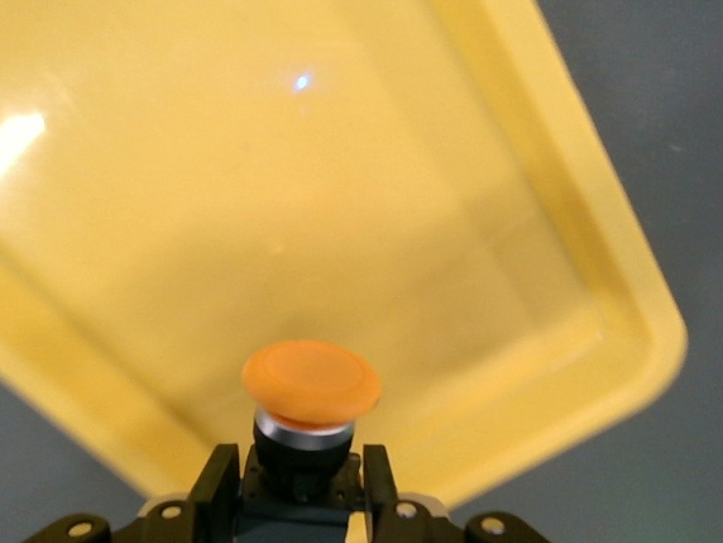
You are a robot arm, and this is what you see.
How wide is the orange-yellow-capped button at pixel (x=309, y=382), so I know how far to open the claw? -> Roughly 3.8 centimeters.
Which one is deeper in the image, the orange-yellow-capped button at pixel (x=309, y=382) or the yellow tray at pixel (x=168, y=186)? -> The farther one is the yellow tray.
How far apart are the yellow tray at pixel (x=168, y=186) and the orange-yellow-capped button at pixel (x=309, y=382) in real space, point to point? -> Roughly 12.5 centimeters in a straight line.
